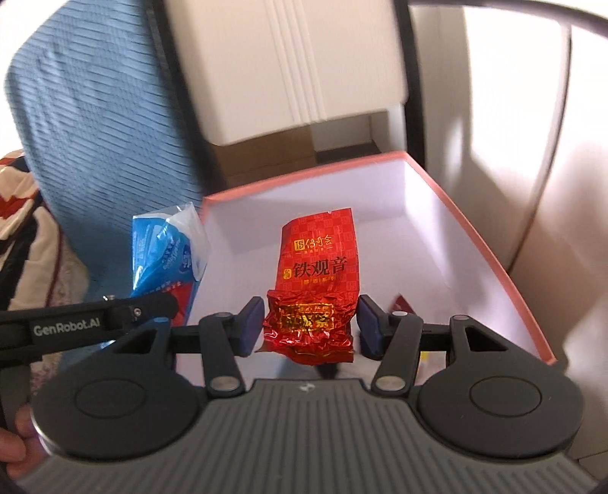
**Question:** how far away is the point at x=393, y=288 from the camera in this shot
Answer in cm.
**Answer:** 35.1 centimetres.

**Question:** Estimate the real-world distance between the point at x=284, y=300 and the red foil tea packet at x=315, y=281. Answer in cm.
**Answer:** 2.2 centimetres.

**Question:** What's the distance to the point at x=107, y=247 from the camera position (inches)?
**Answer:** 18.5 inches.

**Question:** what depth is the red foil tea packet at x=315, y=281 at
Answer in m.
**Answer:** 0.147 metres.

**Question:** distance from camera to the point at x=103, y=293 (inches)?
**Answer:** 17.8 inches.

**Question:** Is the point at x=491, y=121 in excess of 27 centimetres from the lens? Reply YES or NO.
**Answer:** YES.

